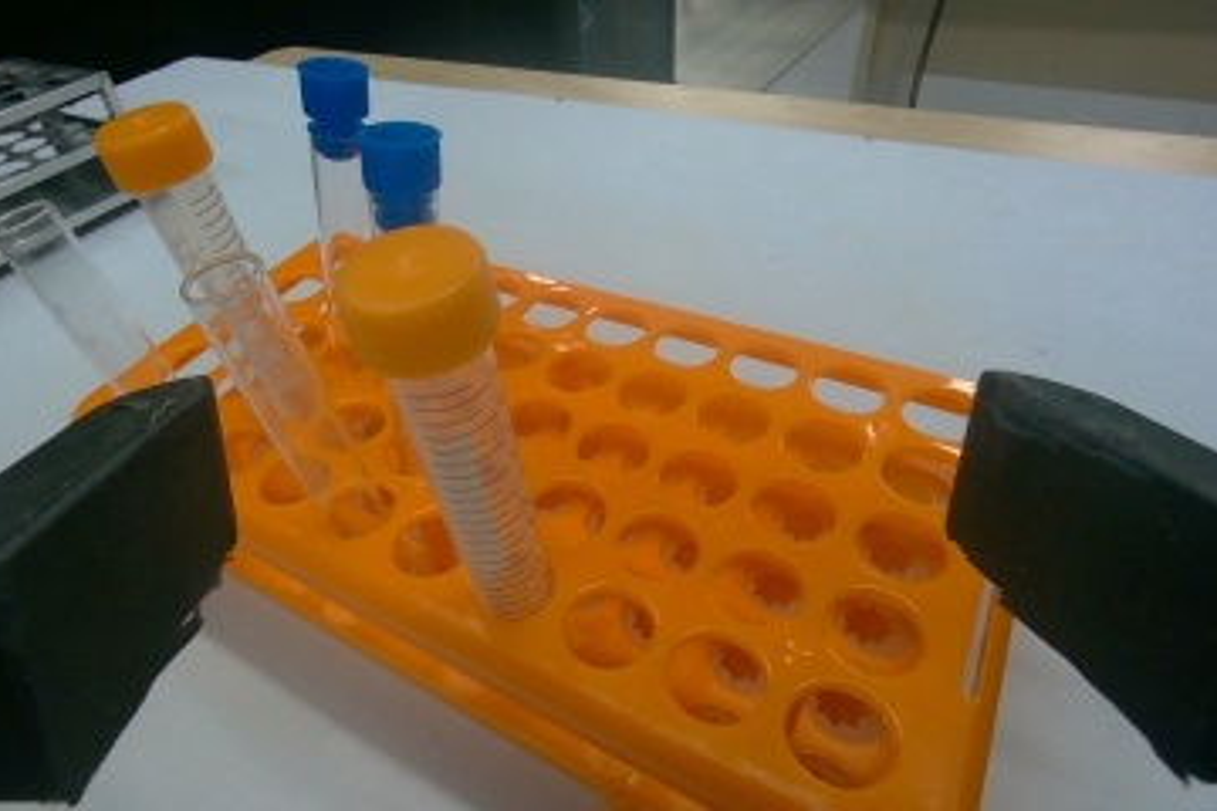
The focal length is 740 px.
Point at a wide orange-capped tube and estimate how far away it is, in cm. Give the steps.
Location: (150, 143)
Endpoints: (109, 168), (196, 124)
Apparent span = sqrt((196 - 109)**2 + (168 - 124)**2) = 97 px
Physical span ~ 2.0 cm
Depth = focal length * physical span / apparent span = 740 * 2.0 / 97 = 15.3 cm
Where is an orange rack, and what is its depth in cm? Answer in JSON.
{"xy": [755, 667], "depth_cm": 14.0}
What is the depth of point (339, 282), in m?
0.097
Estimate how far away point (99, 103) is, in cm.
41.6
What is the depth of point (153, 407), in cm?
7.6
